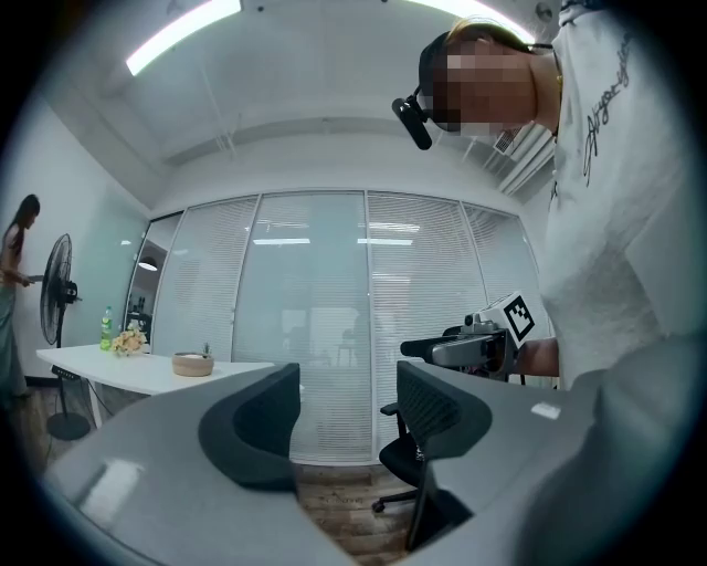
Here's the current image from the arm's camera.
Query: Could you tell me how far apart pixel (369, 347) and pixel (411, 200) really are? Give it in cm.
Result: 148.7cm.
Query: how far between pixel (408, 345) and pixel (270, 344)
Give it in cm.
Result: 117.3cm.
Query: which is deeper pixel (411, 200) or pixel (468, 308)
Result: Pixel (411, 200).
